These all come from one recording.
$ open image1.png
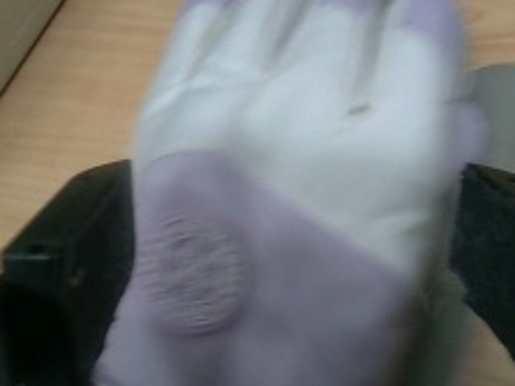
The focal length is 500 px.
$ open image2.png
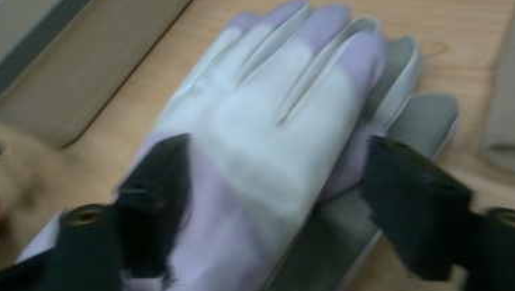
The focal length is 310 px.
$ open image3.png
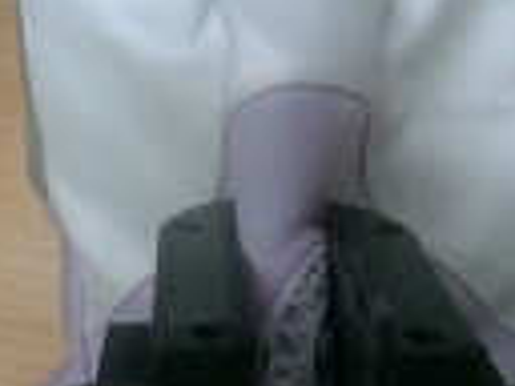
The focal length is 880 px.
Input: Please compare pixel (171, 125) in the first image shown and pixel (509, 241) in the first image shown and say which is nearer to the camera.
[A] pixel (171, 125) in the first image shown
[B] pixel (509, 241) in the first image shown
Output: B
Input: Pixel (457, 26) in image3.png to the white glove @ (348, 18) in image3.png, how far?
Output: 2 centimetres
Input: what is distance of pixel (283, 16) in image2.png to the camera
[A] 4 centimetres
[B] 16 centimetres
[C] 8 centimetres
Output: B
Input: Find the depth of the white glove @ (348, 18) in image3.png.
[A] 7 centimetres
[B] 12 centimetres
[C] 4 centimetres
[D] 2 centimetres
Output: B
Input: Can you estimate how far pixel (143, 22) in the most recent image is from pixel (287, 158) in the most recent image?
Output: 3 centimetres
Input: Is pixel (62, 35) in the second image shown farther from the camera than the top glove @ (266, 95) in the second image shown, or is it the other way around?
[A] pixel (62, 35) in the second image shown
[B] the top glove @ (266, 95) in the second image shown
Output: A
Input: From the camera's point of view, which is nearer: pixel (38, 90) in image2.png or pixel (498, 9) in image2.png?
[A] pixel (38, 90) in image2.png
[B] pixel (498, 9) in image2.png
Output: B
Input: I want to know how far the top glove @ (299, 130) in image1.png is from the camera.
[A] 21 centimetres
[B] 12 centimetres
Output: B
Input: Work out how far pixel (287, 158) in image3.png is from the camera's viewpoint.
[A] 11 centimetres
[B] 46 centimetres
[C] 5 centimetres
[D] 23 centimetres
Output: A
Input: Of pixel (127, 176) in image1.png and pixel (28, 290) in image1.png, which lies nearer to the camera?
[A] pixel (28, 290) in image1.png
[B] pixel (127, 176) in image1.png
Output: A
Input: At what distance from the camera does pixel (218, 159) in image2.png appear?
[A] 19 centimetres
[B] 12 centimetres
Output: B
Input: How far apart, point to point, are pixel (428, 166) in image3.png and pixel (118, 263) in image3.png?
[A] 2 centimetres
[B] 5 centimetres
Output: B
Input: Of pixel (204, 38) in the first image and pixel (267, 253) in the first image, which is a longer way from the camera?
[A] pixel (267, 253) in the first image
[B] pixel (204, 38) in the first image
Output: B
